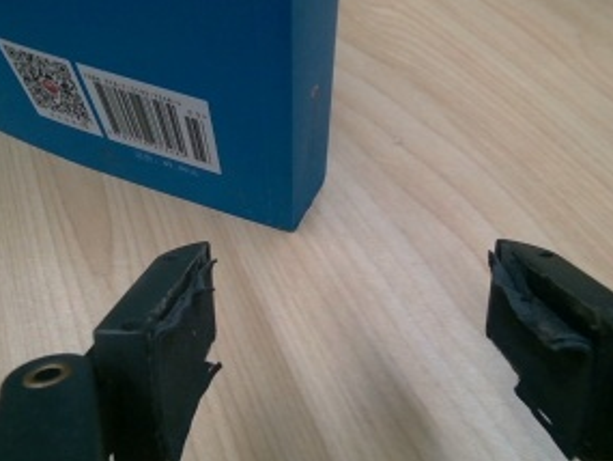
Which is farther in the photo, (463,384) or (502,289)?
(463,384)

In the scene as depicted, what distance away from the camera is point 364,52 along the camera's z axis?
21.1 cm

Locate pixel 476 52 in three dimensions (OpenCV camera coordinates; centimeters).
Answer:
(7.8, -8.1, 21.3)

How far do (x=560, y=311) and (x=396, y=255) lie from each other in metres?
0.076

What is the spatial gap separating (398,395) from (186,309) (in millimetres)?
73

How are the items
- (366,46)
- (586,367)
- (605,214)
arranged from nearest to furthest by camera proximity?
(586,367), (605,214), (366,46)

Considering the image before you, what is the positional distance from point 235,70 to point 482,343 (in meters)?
0.101

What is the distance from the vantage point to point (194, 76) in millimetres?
118

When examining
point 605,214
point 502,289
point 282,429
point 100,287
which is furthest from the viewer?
point 605,214

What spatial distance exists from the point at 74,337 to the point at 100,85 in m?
0.072

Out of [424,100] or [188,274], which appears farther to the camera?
[424,100]

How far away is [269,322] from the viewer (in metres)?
0.137

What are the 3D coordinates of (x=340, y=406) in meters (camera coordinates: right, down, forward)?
(0.009, 0.047, 0.123)

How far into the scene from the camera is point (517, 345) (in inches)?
3.33

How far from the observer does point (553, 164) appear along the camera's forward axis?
6.88 inches

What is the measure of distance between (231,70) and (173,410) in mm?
78

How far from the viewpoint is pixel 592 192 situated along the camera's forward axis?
0.167 meters

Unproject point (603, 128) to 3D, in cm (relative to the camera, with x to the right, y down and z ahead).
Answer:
(12.0, -4.1, 18.7)

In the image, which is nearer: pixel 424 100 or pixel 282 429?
pixel 282 429

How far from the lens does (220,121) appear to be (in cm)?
12.7

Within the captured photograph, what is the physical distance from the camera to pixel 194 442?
118mm

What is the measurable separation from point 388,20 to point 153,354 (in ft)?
0.684

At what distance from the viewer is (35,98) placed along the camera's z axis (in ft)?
0.493
